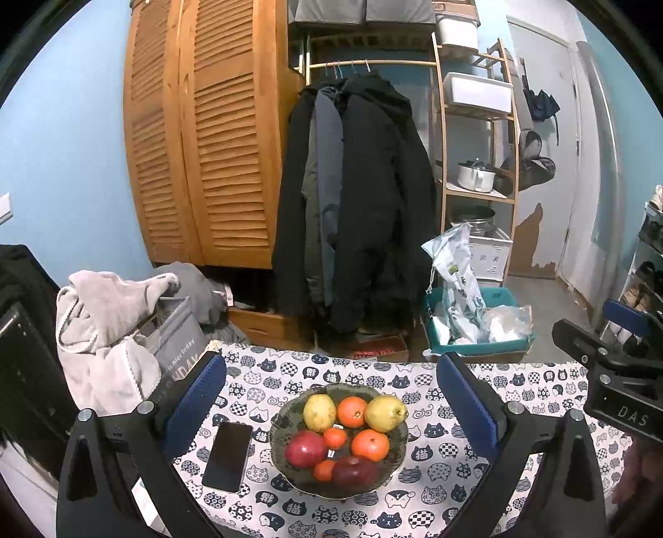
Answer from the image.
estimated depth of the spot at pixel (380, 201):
63 centimeters
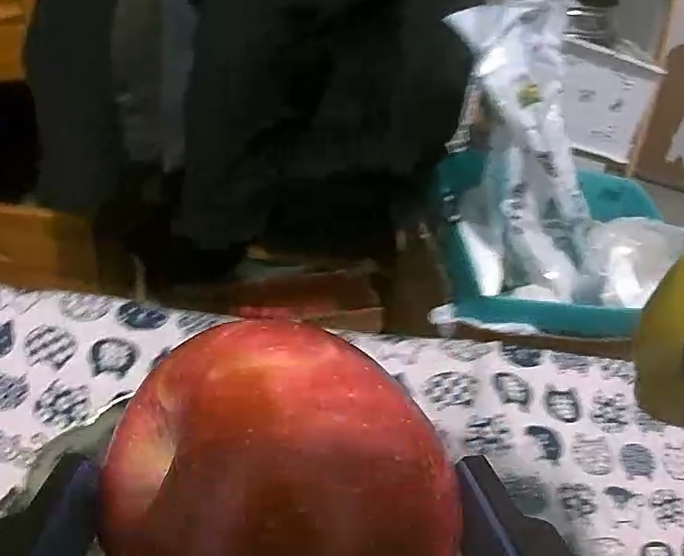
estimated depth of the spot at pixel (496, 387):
41 centimeters
